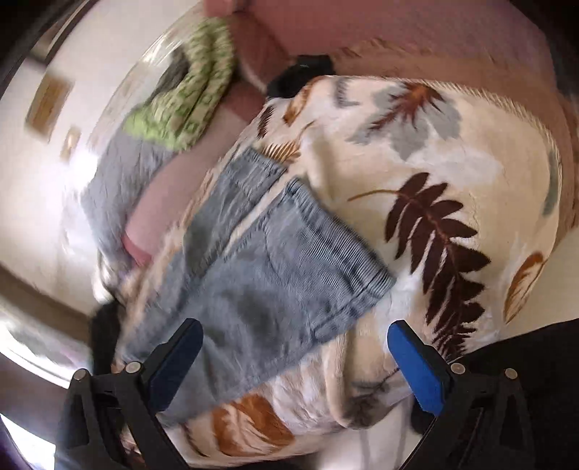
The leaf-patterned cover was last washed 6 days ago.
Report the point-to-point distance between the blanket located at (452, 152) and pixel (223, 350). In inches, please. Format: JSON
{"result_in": 10.7}
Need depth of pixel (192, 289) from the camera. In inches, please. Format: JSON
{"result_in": 12.0}
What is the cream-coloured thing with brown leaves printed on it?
A leaf-patterned blanket or cover
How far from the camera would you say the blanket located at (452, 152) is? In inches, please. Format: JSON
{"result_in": 4.8}
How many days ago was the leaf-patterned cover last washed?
It was last washed 6 days ago.
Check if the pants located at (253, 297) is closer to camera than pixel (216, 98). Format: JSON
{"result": true}
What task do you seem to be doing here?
Handling or folding clothing
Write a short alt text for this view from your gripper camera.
A pair of grey-blue pants lies on a leaf-patterned blanket in front of the gripper.
